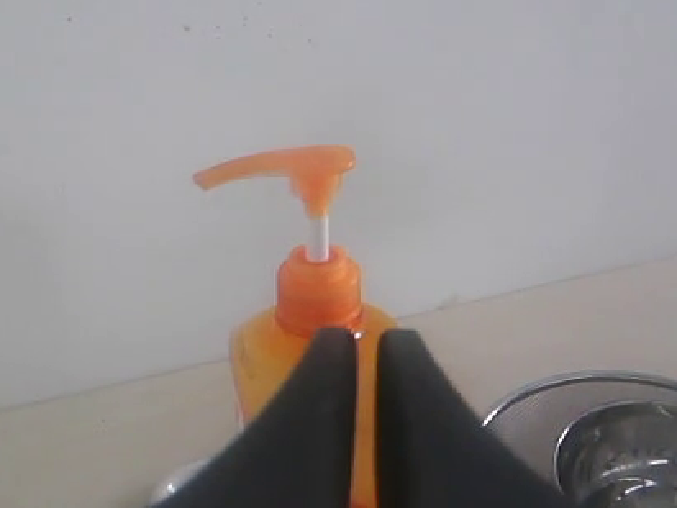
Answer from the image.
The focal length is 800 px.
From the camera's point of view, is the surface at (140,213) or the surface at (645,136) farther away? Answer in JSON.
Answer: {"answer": "surface at (645,136)"}
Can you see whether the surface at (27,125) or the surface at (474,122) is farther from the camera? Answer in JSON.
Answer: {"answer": "surface at (474,122)"}
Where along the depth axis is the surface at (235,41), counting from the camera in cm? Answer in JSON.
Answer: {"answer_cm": 56.4}
